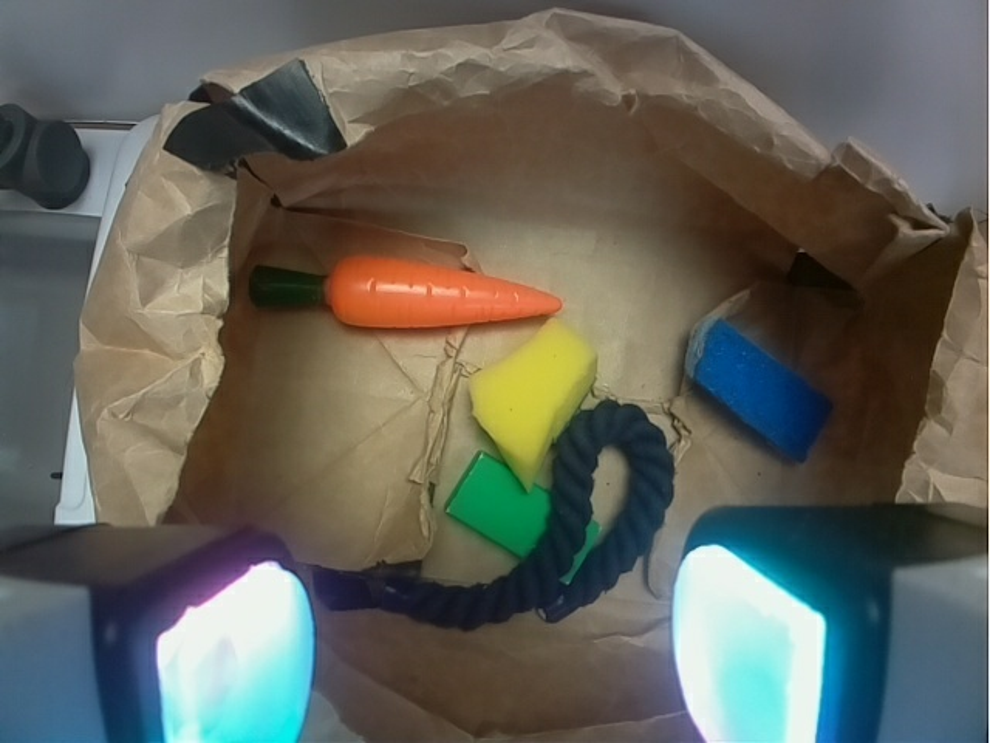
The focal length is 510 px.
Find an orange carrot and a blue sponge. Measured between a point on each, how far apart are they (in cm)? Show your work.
Orange carrot: at (426, 294), depth ~ 20.9 cm
Blue sponge: at (758, 387), depth ~ 20.3 cm
Difference in the image plane ~ 14.0 cm
Depth difference = 20.9 - 20.3 = 0.6 cm
Total distance = sqrt(difference in the image plane**2 + depth difference**2) = sqrt(14.0**2 + 0.6**2) = 14.0 cm
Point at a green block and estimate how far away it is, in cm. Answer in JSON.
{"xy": [503, 503], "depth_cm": 21.2}
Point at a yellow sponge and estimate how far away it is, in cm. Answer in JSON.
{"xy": [534, 395], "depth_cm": 19.9}
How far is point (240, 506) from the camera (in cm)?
22.0
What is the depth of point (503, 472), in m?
0.214
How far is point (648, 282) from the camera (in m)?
0.234
